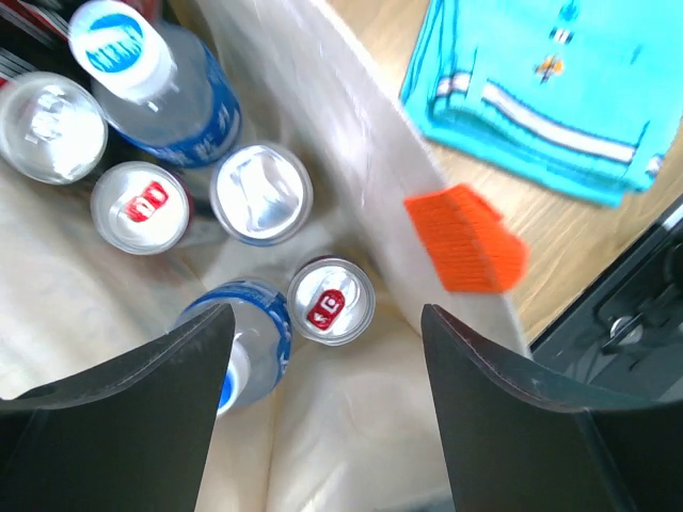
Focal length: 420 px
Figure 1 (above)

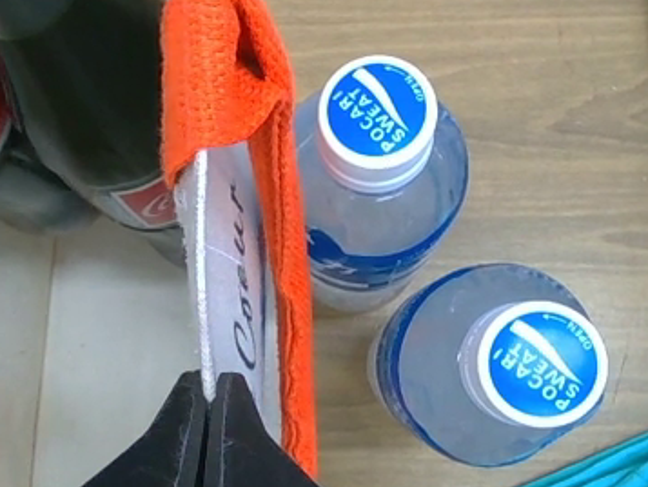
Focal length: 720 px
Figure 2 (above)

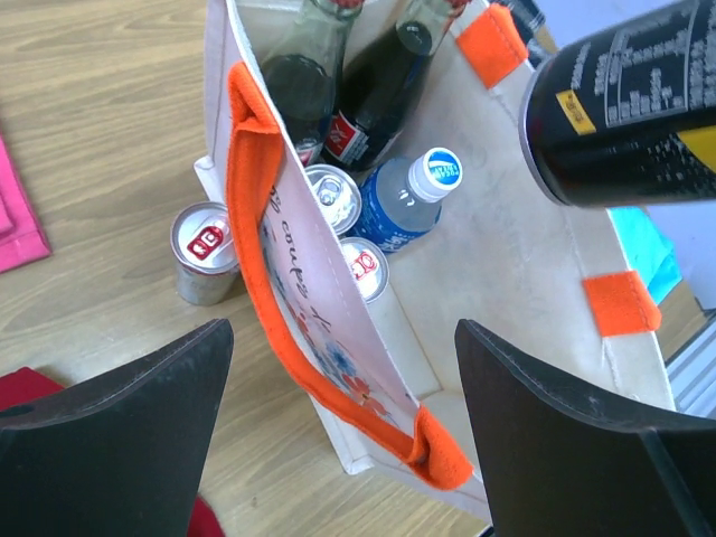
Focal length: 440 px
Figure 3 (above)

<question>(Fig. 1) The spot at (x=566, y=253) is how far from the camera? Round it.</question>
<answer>40 centimetres</answer>
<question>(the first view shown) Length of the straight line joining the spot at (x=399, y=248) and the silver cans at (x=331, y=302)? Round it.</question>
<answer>6 centimetres</answer>
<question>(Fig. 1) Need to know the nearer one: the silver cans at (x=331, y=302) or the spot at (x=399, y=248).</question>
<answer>the spot at (x=399, y=248)</answer>
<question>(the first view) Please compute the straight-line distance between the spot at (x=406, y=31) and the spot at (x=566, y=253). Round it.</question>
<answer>25 centimetres</answer>
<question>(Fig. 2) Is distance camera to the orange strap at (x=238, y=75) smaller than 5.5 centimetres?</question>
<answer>nope</answer>
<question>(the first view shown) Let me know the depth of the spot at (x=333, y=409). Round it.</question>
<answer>19 centimetres</answer>
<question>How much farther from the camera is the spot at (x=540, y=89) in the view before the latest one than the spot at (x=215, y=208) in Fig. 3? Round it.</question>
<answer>10 centimetres</answer>
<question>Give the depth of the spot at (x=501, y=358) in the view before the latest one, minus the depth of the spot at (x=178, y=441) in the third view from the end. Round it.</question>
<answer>7 centimetres</answer>
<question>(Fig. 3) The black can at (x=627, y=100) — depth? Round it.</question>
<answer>11 centimetres</answer>
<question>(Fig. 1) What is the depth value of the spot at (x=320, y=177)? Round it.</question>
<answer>35 centimetres</answer>
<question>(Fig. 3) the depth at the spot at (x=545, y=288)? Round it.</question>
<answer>31 centimetres</answer>
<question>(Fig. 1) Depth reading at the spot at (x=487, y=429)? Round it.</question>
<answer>8 centimetres</answer>
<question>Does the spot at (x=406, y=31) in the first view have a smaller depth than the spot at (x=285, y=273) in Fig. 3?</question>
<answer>nope</answer>
